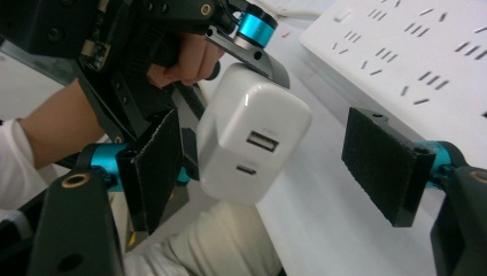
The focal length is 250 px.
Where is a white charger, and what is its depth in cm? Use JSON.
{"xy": [256, 119], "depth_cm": 8.7}
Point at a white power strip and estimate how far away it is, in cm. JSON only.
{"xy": [404, 46], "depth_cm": 17.7}
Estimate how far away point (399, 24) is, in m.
0.189
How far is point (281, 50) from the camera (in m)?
0.331
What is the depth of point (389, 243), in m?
0.153
